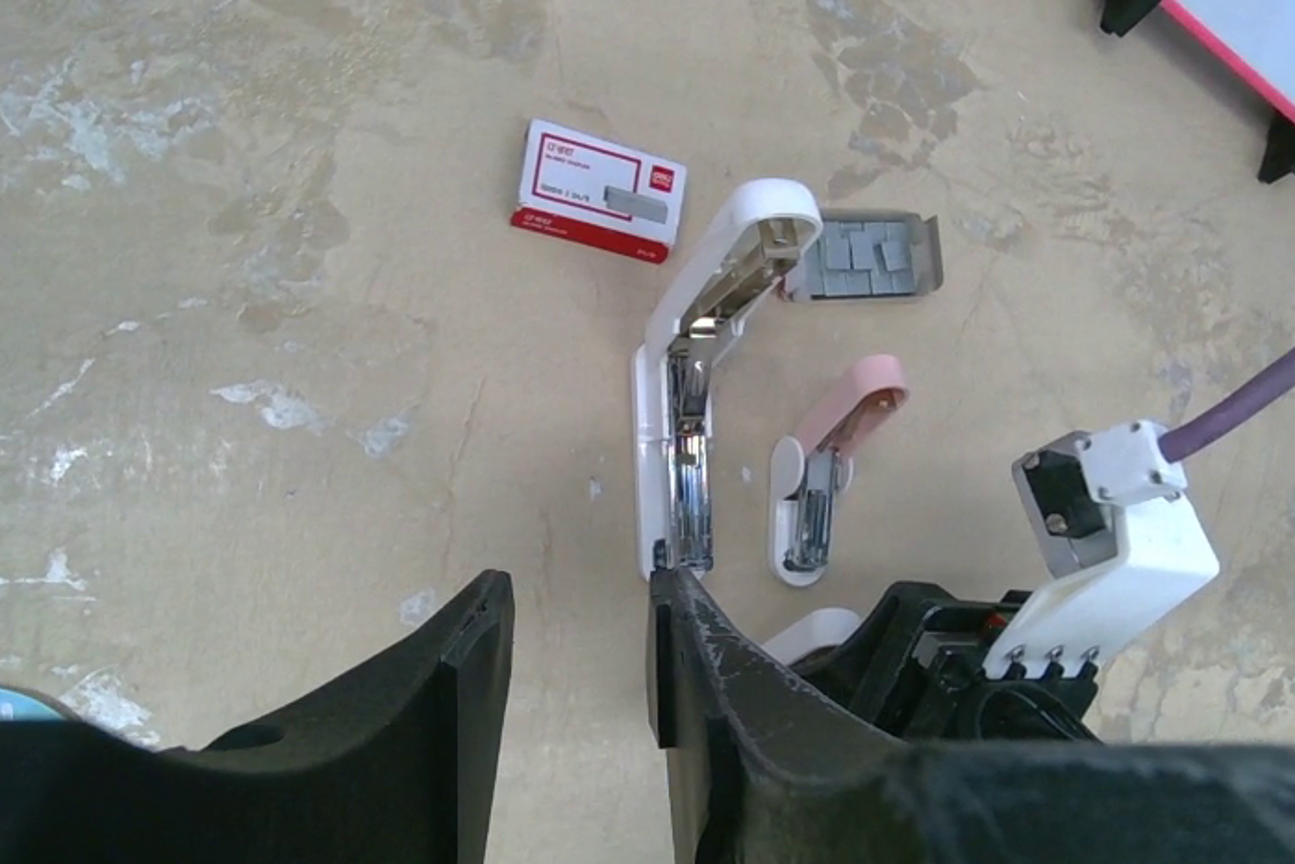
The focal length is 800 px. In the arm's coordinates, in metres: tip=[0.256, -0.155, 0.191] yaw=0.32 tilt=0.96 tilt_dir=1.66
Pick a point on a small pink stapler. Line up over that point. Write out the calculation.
Small pink stapler: at (814, 455)
Where the gripper would land: (468, 555)
Offset right in the picture ≈ 0.142 m
Offset up in the picture ≈ 0.044 m
Picture right, in the arm's axes = (cos(yaw), sin(yaw)) = (cos(0.32), sin(0.32)) = (0.949, 0.315)
Picture up, in the arm's axes = (-sin(yaw), cos(yaw)) = (-0.315, 0.949)
Move = offset right × picture right + offset up × picture up = 0.142 × (0.949, 0.315) + 0.044 × (-0.315, 0.949) = (0.121, 0.086) m
New position = tip + move = (0.256, -0.155) + (0.121, 0.086) = (0.377, -0.069) m
Distance to move = √(0.121² + 0.086²) = 0.148 m
Lined up to begin with (within 0.02 m)? 0.148 ≥ 0.02, so no
